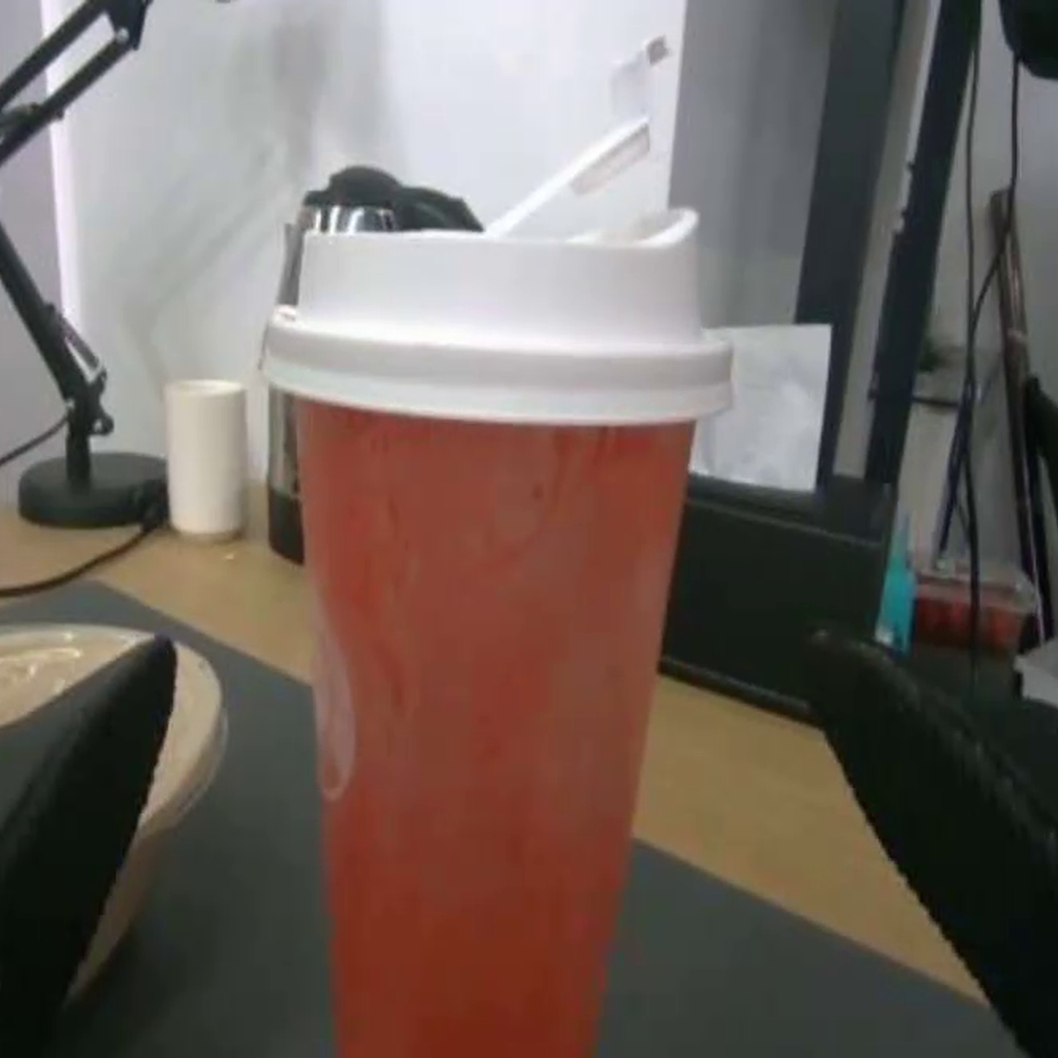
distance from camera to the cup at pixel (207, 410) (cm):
66.6
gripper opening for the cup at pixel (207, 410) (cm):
7.0
